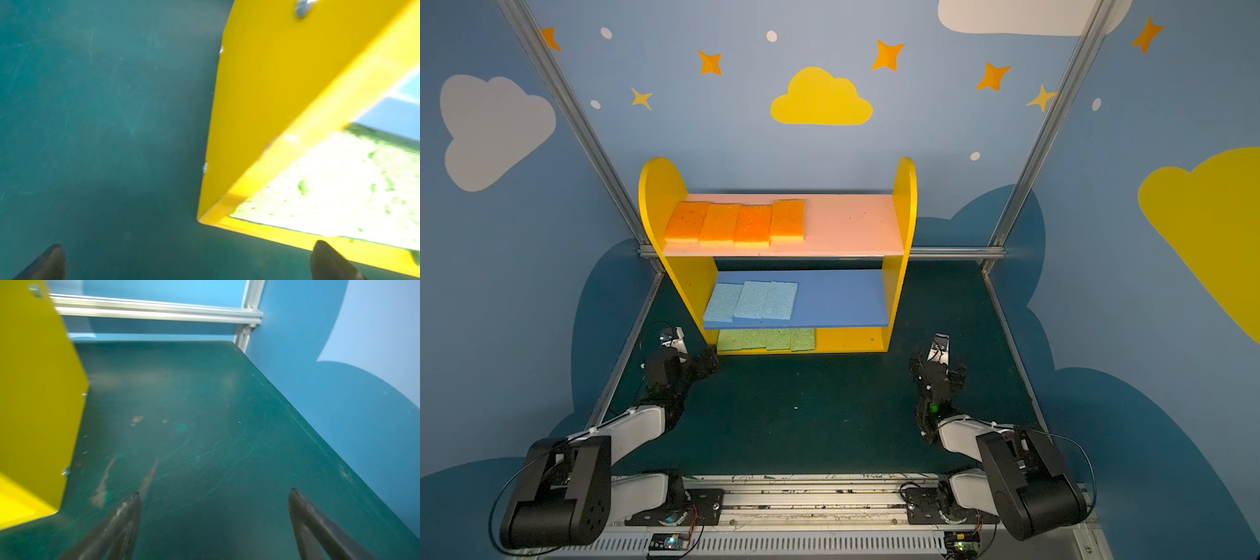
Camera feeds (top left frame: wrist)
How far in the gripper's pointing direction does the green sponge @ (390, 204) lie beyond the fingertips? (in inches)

approx. 2.4in

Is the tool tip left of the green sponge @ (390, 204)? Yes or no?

yes

